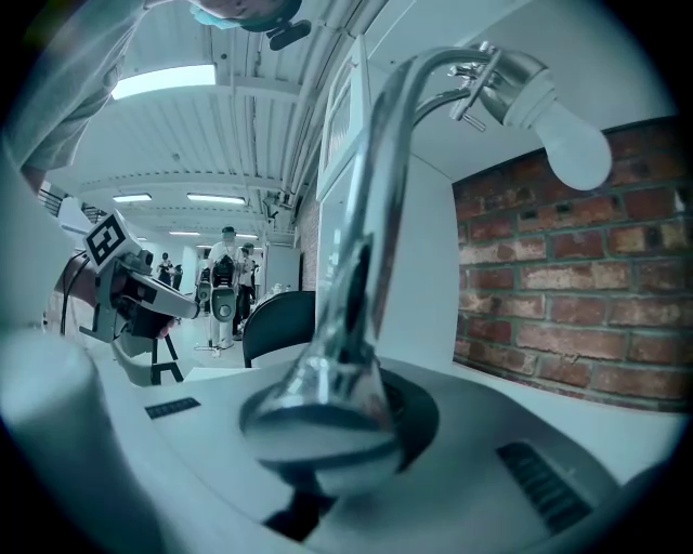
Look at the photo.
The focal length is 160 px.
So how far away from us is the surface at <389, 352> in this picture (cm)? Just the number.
22.0
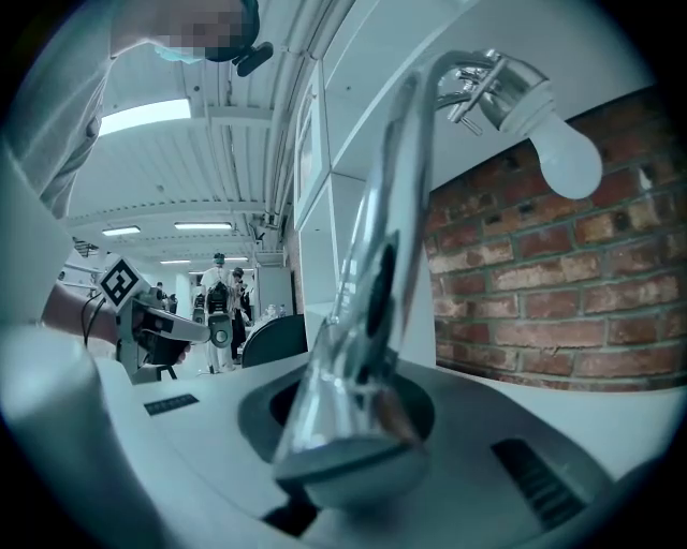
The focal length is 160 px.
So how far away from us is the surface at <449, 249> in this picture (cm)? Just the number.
36.7
